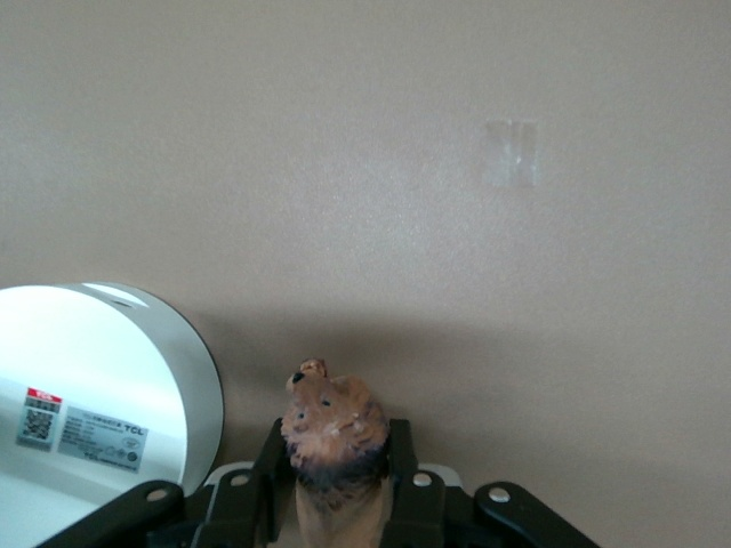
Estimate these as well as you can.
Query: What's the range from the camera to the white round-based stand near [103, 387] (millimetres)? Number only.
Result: 172
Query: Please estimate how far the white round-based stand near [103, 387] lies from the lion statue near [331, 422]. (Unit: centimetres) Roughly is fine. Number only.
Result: 10
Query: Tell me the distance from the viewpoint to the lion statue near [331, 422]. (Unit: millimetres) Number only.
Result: 132
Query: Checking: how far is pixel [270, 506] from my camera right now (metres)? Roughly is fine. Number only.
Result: 0.12
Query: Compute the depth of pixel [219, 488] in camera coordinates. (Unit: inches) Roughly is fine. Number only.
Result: 4
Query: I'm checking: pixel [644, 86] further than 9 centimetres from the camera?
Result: yes
